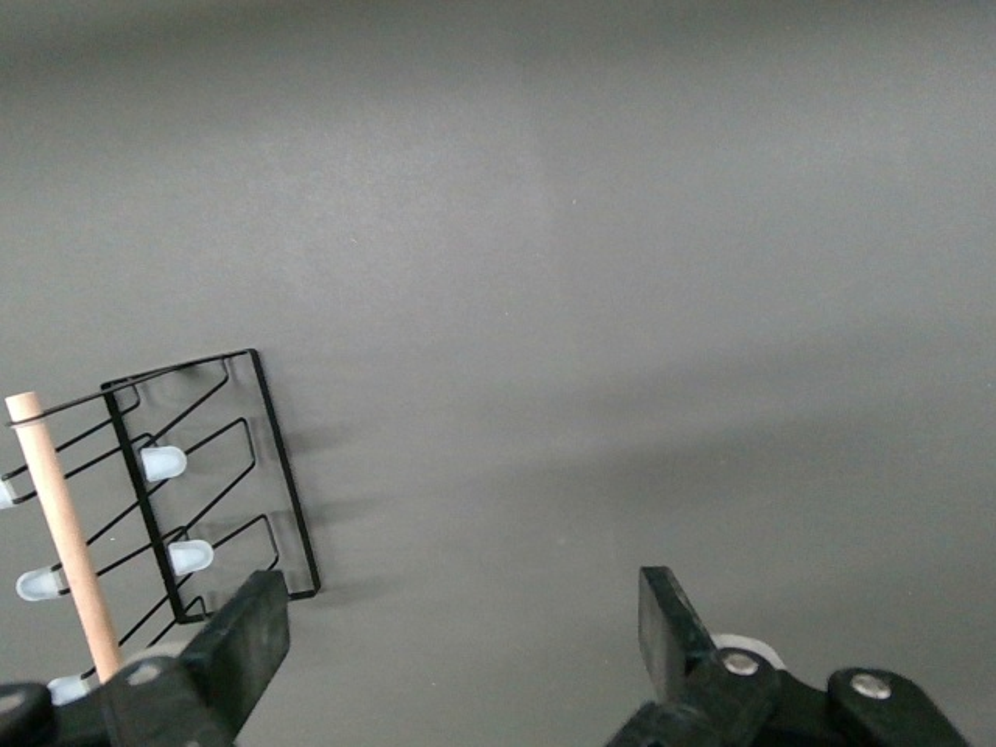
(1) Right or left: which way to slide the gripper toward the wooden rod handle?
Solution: Left.
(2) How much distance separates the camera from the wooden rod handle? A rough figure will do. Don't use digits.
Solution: Thirty-two centimetres.
